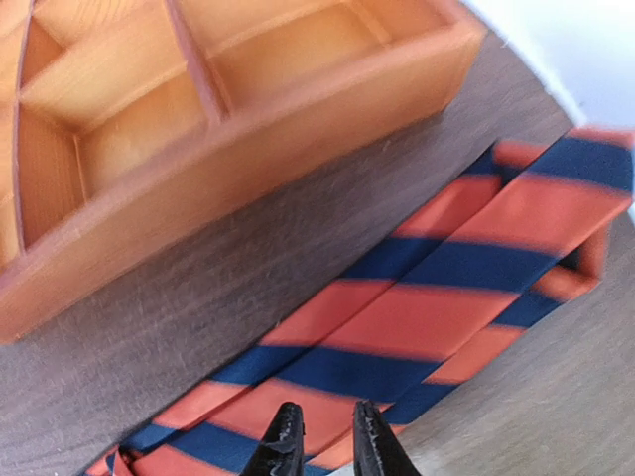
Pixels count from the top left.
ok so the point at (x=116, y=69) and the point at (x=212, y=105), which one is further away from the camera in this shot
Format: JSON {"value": "point at (x=116, y=69)"}
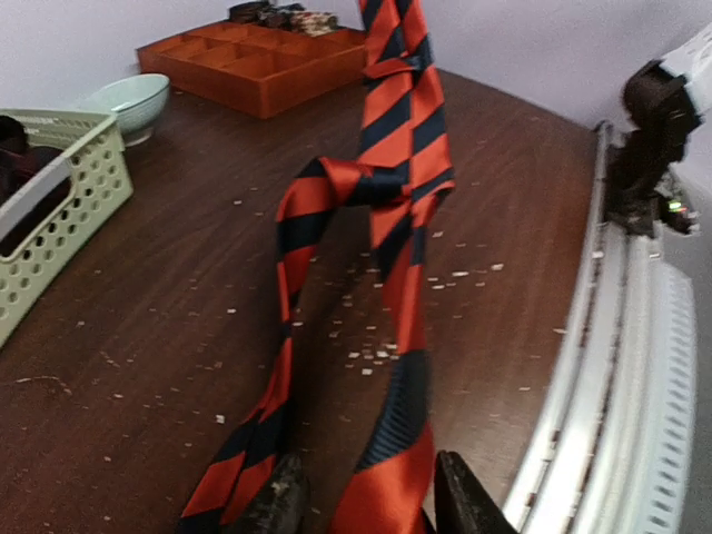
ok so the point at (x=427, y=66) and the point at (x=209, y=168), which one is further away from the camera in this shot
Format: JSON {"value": "point at (x=209, y=168)"}
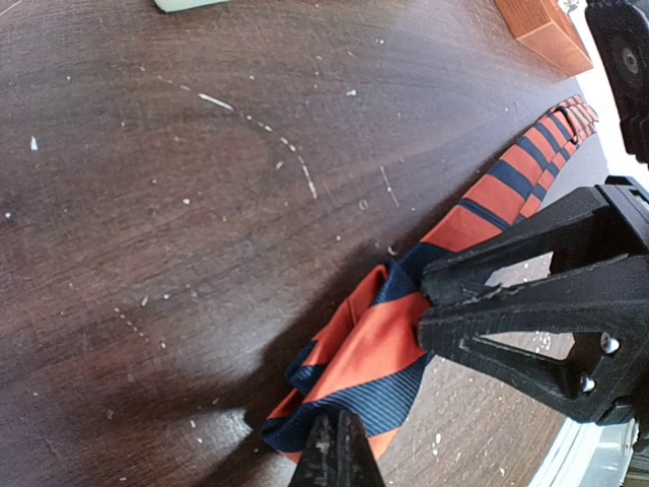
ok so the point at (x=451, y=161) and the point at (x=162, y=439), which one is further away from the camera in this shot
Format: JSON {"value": "point at (x=451, y=161)"}
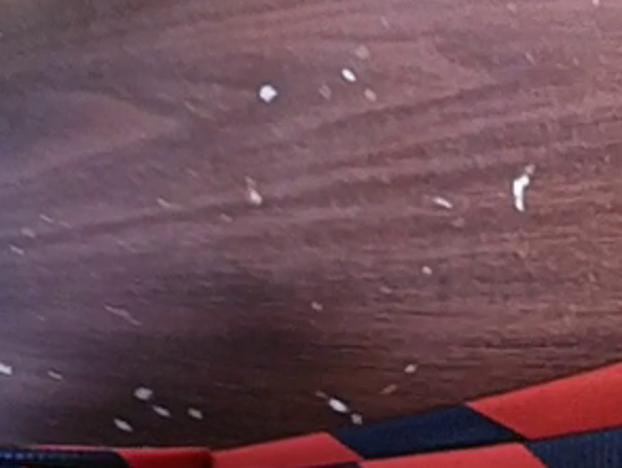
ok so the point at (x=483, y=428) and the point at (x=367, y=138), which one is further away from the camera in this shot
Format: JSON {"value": "point at (x=367, y=138)"}
